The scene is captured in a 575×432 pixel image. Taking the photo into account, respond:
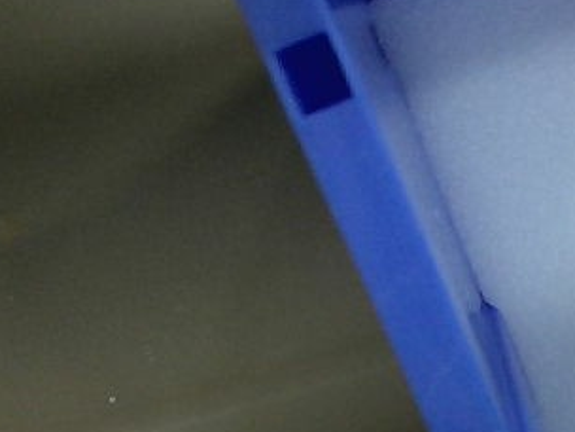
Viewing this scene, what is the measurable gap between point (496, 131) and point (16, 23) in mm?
145

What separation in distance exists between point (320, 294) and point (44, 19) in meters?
0.116

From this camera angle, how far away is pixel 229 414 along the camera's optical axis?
287 millimetres

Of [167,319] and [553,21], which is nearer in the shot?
[553,21]

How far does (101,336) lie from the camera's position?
28.8 centimetres

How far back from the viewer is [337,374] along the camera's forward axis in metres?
0.279

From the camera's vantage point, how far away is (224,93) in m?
0.267

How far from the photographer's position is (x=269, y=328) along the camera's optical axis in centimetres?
27.9

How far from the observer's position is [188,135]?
27.1cm

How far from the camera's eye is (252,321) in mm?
280

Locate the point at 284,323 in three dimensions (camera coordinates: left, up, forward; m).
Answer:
(0.001, -0.034, 0.278)

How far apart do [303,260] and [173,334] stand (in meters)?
0.049

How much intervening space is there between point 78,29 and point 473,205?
0.418ft

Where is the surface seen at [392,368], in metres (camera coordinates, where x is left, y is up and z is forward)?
(-0.033, -0.049, 0.276)

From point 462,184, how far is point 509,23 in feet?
0.150

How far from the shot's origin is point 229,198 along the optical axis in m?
0.273

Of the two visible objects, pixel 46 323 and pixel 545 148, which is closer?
pixel 545 148

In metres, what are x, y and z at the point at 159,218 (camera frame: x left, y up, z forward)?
(0.039, -0.001, 0.278)

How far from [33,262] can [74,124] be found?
47 millimetres

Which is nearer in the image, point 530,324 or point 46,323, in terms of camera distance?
point 530,324

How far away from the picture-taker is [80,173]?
27.9 centimetres
